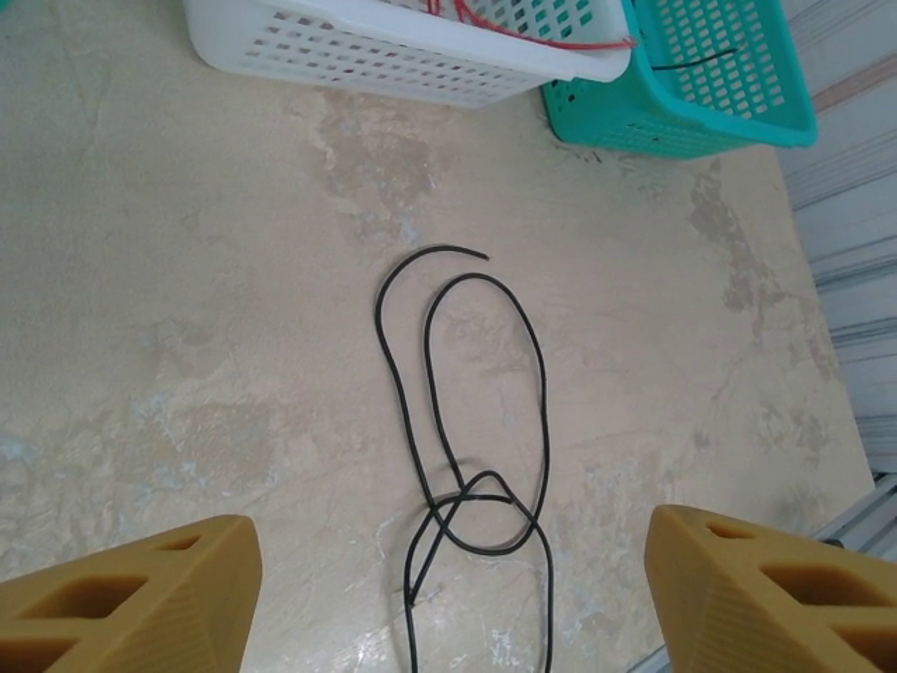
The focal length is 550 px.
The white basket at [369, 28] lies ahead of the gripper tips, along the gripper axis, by 18.4 centimeters.
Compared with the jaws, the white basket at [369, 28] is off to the left.
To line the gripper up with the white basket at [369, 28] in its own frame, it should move 3.2 centimeters to the left and 8.6 centimeters up.
